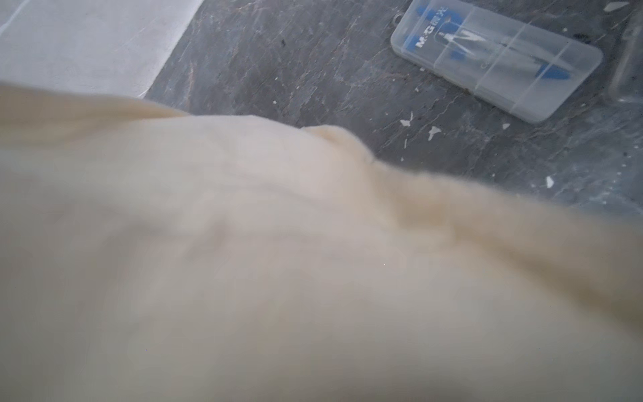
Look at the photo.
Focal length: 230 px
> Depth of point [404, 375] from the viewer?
0.091 m
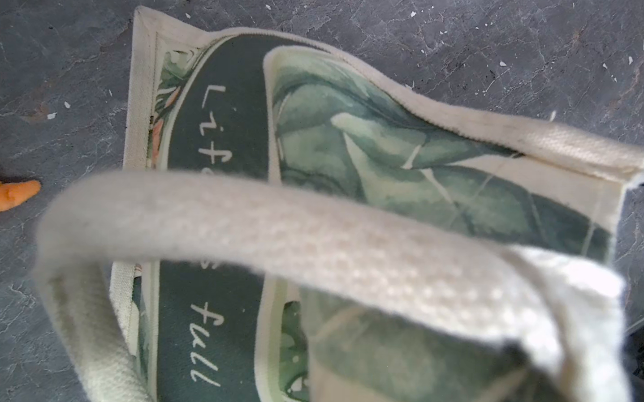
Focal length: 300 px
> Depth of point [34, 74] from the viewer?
0.278 m
